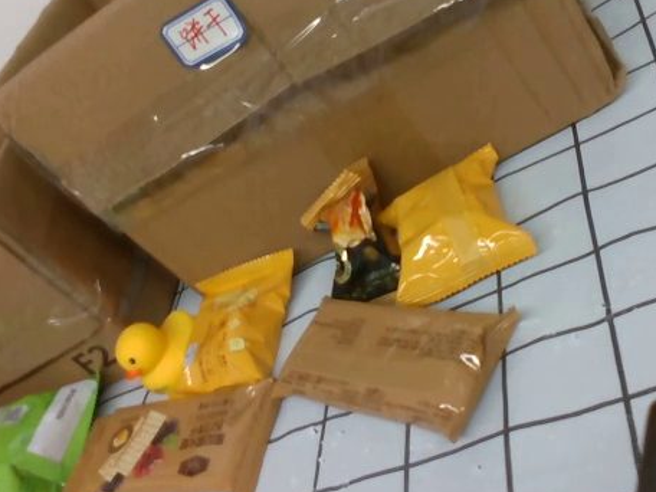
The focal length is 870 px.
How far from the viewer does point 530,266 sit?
408 millimetres

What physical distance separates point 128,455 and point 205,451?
5.8cm

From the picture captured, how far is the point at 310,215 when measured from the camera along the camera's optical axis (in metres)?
0.48

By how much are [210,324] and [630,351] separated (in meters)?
0.24

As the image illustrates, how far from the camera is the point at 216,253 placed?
0.51 meters

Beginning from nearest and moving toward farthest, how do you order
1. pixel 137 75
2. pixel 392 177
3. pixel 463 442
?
pixel 463 442
pixel 137 75
pixel 392 177

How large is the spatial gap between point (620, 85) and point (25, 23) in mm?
442

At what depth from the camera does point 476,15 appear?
415 millimetres

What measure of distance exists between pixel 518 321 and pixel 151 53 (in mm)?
213

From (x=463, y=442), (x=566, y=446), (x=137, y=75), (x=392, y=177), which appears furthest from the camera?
(x=392, y=177)

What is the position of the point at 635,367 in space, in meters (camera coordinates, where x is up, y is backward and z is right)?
(-0.047, -0.335, 0.118)

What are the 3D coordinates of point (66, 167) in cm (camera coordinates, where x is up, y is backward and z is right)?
(4.1, -46.0, -13.6)

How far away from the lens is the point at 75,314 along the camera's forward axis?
0.52m

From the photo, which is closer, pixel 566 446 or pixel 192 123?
pixel 566 446

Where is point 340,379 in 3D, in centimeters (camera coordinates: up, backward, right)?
(-6.2, -40.5, 0.6)

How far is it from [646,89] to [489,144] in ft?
0.28

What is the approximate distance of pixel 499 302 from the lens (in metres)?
0.40

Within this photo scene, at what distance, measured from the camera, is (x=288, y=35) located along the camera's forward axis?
0.41 metres

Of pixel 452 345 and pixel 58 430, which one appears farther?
pixel 58 430

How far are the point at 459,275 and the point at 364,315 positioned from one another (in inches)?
1.97

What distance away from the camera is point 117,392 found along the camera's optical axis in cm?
54.6

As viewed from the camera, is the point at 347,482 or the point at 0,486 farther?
the point at 0,486

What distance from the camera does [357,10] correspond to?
0.41 metres
